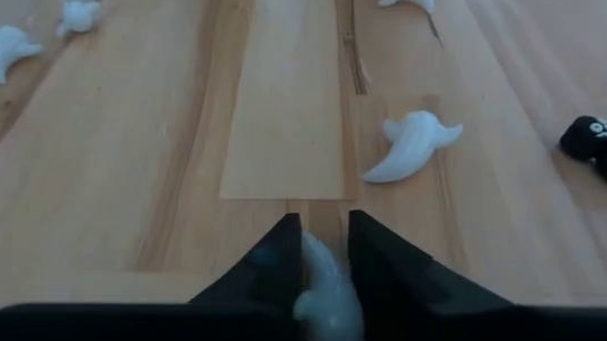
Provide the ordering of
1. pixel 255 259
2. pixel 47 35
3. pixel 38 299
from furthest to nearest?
pixel 47 35 → pixel 38 299 → pixel 255 259

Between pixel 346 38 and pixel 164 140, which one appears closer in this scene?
pixel 164 140

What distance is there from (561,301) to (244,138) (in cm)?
10.5

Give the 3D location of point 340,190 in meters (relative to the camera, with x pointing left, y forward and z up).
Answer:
(-0.012, 0.119, -0.006)

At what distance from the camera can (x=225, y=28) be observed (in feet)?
0.57

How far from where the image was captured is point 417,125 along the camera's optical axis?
128 mm

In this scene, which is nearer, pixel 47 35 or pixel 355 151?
pixel 355 151

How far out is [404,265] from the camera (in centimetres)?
7.3

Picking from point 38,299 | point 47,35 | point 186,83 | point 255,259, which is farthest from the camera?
point 47,35

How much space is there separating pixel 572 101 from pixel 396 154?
7.6cm

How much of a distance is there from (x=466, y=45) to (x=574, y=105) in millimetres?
49

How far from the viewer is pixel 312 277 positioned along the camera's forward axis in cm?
9.5

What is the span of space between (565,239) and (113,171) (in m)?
0.14

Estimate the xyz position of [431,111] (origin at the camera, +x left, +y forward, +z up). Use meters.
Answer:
(-0.048, 0.140, 0.022)

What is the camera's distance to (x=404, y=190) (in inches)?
4.69

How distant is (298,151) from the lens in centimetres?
12.9

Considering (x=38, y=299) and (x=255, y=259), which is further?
(x=38, y=299)

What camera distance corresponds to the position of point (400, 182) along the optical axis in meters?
0.12

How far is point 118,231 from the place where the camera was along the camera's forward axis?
110 millimetres

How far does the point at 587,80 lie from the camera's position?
0.494 ft

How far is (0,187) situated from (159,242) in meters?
0.06

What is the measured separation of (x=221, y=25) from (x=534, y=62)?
141 millimetres

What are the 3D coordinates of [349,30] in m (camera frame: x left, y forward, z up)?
(-0.022, 0.172, 0.066)
